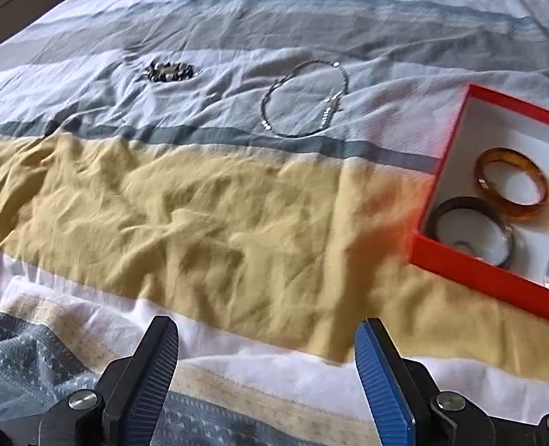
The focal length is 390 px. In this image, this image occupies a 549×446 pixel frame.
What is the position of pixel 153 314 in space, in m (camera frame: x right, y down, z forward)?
(-0.084, 0.064, 0.256)

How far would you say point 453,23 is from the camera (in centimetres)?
51.5

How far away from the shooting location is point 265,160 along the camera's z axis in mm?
347

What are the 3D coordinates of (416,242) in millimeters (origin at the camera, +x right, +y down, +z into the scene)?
(97, 13, 254)

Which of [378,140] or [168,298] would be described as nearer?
[168,298]

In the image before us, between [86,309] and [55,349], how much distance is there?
0.131ft

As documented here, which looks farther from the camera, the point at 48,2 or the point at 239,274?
the point at 48,2

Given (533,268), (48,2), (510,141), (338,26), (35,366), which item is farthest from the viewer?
(48,2)

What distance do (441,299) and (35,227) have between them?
0.35 metres

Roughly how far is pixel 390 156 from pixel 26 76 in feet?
2.06

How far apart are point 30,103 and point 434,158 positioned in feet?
1.80

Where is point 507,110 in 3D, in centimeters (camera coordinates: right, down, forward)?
(23.7, -11.4, 33.3)

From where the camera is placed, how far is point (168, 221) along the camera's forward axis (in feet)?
1.01

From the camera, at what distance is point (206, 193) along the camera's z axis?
324 millimetres

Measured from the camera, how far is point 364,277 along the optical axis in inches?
10.42

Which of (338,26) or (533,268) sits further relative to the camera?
(338,26)

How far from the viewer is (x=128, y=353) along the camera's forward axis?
232 millimetres

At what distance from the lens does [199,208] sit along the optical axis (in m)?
0.32

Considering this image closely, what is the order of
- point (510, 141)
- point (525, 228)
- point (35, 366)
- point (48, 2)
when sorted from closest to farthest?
point (35, 366)
point (525, 228)
point (510, 141)
point (48, 2)

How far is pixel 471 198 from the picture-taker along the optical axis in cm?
29.3

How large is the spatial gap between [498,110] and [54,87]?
1.964 ft

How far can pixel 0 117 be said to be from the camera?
0.48 meters

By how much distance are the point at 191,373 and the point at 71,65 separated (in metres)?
0.57
